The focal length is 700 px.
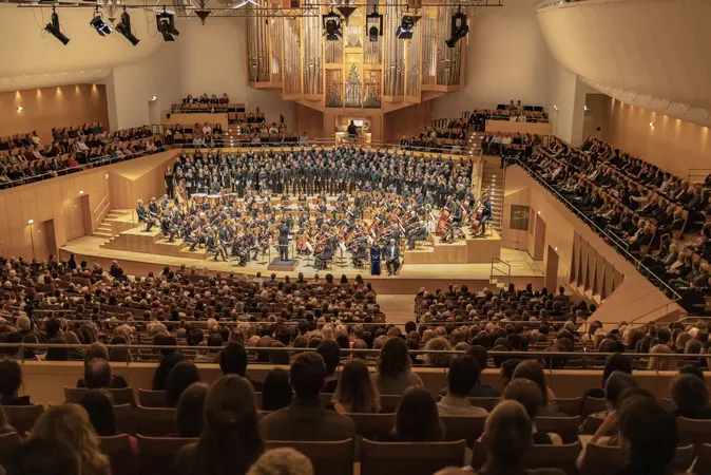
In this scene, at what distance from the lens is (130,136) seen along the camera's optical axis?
74.0 feet

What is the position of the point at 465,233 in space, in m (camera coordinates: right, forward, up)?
(2.83, 17.88, 0.09)

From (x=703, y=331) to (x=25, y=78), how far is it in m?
18.2

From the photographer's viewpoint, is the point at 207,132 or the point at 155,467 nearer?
the point at 155,467

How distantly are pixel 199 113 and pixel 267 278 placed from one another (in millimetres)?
11901

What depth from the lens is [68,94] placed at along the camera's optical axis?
75.5 feet

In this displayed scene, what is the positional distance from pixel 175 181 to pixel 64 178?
363 cm

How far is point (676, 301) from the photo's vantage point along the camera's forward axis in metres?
9.16

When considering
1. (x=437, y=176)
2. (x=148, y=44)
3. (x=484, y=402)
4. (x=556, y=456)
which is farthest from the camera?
(x=148, y=44)

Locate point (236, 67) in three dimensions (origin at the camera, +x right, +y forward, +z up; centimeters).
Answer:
(-470, 2762, 675)

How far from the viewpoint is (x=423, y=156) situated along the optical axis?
72.7 ft

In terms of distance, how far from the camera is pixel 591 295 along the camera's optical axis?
13586mm

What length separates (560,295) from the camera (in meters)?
12.1

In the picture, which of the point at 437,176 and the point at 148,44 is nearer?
the point at 437,176

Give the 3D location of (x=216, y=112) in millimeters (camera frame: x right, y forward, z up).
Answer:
(-5195, 26094, 4681)

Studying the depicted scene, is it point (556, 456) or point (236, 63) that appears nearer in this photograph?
point (556, 456)

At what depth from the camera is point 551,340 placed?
7.23m

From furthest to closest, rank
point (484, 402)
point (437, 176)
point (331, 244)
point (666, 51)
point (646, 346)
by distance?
point (437, 176), point (331, 244), point (666, 51), point (646, 346), point (484, 402)

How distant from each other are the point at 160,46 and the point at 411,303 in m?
16.3

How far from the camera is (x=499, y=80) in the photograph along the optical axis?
2606cm

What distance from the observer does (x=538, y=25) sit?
2314cm

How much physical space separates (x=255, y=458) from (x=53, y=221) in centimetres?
1757

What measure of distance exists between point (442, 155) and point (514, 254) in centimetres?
472
